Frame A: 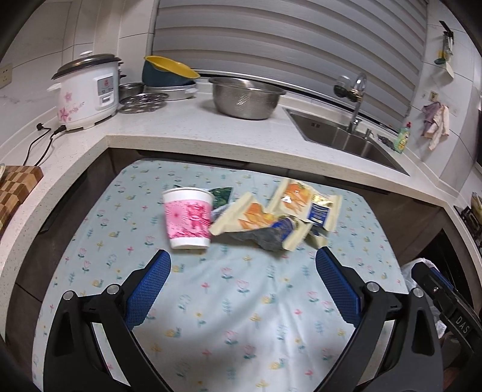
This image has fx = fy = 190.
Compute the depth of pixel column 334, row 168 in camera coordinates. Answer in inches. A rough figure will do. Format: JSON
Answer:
{"value_in": 18}
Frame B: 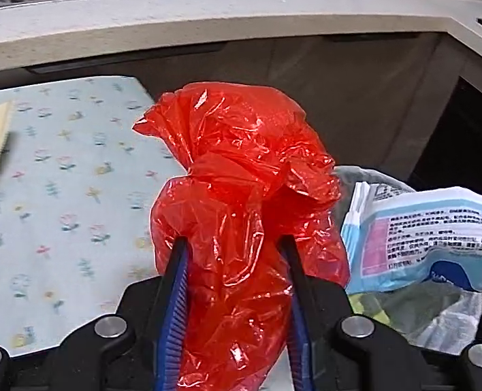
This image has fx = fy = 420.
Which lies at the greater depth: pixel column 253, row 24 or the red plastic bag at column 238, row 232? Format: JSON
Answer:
{"value": "pixel column 253, row 24"}
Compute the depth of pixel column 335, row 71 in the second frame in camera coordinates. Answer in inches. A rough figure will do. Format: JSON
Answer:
{"value_in": 31}
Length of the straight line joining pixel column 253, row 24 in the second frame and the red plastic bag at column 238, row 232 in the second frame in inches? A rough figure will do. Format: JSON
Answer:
{"value_in": 22}
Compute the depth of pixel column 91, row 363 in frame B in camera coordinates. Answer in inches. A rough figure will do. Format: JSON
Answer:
{"value_in": 3}
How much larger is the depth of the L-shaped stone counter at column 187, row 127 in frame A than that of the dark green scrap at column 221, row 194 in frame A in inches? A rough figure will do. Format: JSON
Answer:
{"value_in": 5}
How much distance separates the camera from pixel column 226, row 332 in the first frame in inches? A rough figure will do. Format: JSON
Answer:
{"value_in": 7}
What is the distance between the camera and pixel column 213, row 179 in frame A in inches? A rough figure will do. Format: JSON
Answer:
{"value_in": 17}
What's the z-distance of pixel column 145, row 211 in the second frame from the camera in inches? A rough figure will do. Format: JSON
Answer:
{"value_in": 15}
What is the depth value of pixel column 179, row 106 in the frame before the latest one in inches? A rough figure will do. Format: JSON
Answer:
{"value_in": 24}
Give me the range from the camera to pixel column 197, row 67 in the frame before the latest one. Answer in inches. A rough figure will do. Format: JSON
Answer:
{"value_in": 31}
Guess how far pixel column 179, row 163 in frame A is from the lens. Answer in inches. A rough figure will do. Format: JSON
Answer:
{"value_in": 18}
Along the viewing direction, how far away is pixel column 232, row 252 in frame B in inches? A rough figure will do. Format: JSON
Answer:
{"value_in": 4}
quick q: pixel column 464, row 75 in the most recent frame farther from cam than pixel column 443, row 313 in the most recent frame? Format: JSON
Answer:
{"value": true}
